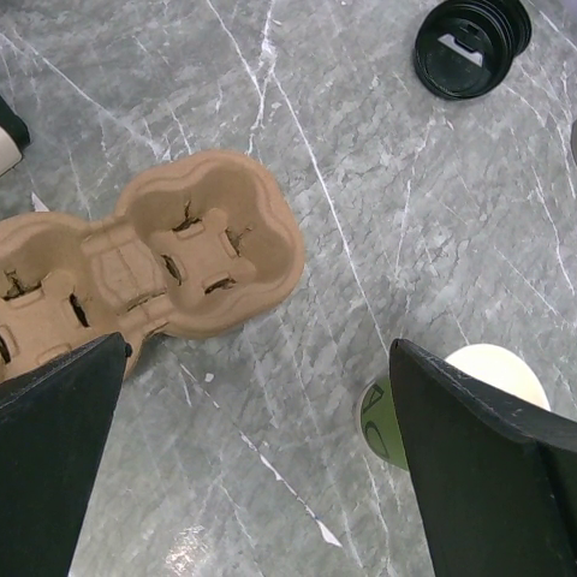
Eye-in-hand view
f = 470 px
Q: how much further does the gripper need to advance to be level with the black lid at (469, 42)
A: Roughly 39.0 cm.
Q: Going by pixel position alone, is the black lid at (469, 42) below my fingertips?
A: No.
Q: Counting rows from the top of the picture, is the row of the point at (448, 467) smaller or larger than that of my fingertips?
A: The row number is larger for the point at (448, 467).
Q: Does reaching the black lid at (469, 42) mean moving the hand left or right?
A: Hmm, right.
